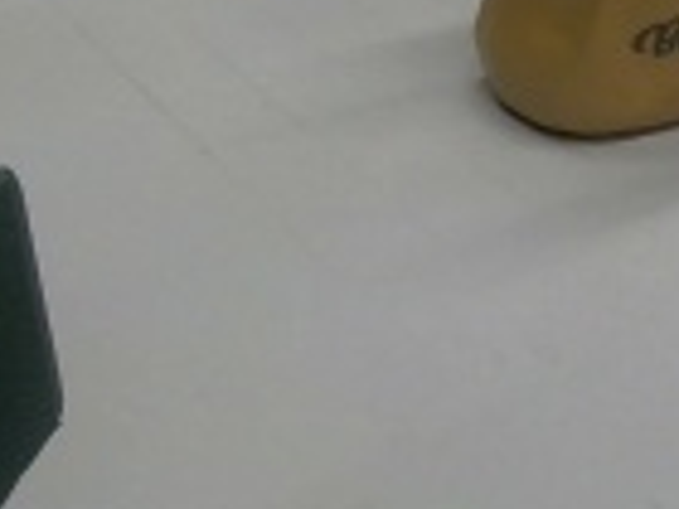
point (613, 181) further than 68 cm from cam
no
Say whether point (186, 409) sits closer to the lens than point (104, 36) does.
yes
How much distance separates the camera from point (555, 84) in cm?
30 cm
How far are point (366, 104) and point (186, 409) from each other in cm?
14 cm
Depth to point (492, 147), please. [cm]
30 cm
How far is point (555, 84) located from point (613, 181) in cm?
3 cm
